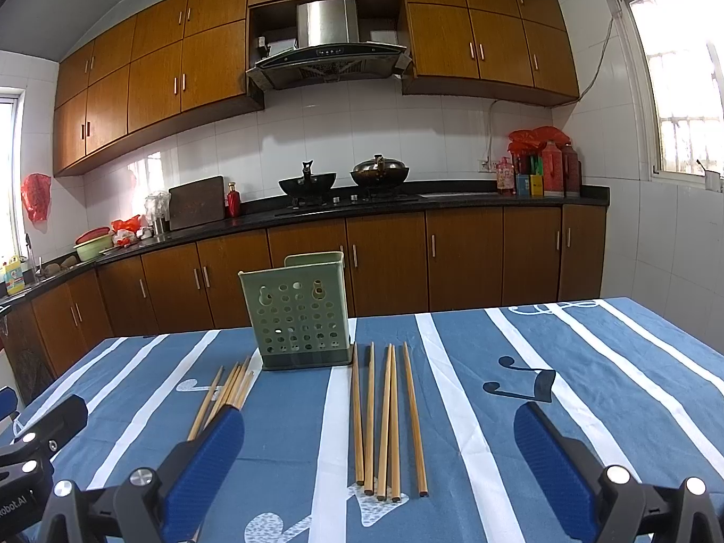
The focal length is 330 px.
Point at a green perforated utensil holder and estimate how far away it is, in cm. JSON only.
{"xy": [297, 302], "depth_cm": 40.6}
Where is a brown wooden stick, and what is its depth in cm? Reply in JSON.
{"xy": [409, 377], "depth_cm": 40.0}
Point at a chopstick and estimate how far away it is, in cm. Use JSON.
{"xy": [356, 377], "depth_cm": 40.7}
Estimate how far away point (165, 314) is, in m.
1.533
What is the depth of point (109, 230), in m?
1.694
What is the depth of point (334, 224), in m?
1.483
